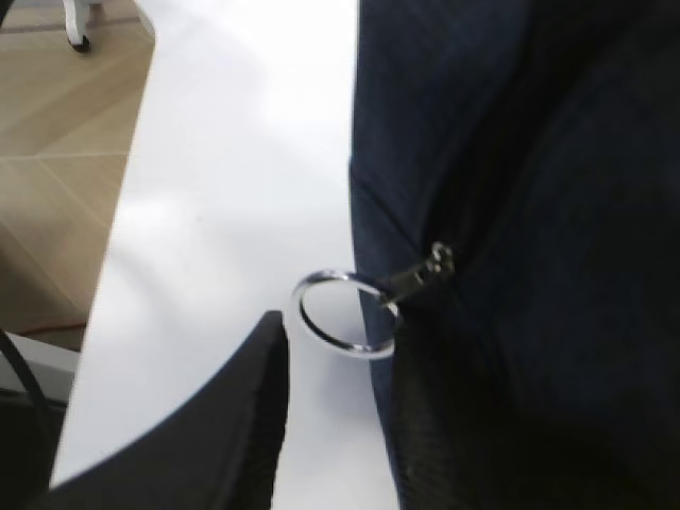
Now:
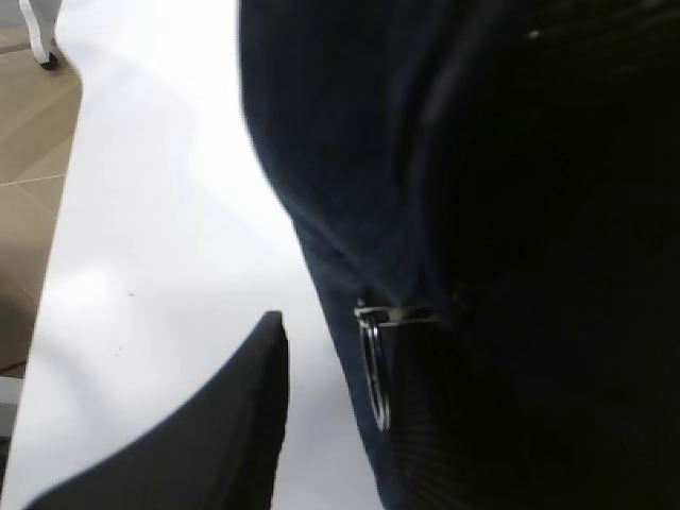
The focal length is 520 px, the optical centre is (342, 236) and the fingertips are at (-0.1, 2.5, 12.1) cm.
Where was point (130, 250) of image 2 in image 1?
[197, 181]
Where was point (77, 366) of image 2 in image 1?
[148, 275]
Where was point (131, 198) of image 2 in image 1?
[199, 136]
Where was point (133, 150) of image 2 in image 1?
[202, 95]
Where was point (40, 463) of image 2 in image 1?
[114, 363]
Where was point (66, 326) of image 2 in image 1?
[138, 242]
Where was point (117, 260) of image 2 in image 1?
[185, 189]
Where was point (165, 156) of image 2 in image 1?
[232, 104]
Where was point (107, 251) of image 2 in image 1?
[176, 180]
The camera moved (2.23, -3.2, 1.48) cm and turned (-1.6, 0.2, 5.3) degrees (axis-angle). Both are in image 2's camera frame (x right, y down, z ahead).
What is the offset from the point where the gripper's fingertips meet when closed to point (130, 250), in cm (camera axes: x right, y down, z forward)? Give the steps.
In image 1: (197, 181)
Lens distortion: small
Without the rotation = (197, 181) rotated by (1.6, -0.2, -5.3) degrees = (189, 180)
Shift in y = 180 - 250 = -70 px
Pixels from centre = 180 - 236 = -56 px
Depth = (focal length * move down - pixels from centre * move ahead) / shift = (520 * (-3.2) - (-56) * 1.48) / (-70) = (-1664 - (-82.88)) / (-70) = -1581.12 / (-70) = 22.6 cm
Right of the camera = (x - centre x) * depth / focal length = (130 - 342) * 22.6 / 520 = -9.2 cm
Down from the camera = (y - centre y) * depth / focal length = (250 - 236) * 22.6 / 520 = 0.6 cm
Offset = (right, down, depth) - fingertips = (-9.2, 0.6, 22.6) - (-0.1, 2.5, 12.1) = (-9.1, -1.9, 10.5) cm
If I closed now, would that point be between the fingertips? no
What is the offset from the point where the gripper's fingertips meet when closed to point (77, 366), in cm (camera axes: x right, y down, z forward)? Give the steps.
In image 1: (148, 275)
Lens distortion: small
Without the rotation = (148, 275) rotated by (1.6, -0.2, -5.3) degrees = (150, 278)
Shift in y = 278 - 366 = -88 px
Pixels from centre = 278 - 236 = 42 px
Depth = (focal length * move down - pixels from centre * move ahead) / shift = (520 * (-3.2) - 42 * 1.48) / (-88) = (-1664 - 62.16) / (-88) = -1726.16 / (-88) = 19.6 cm
Right of the camera: about -9.9 cm
Down from the camera: about 4.8 cm
Offset = (right, down, depth) - fingertips = (-9.9, 4.8, 19.6) - (-0.1, 2.5, 12.1) = (-9.8, 2.3, 7.5) cm
If I closed now, would that point be between the fingertips? no
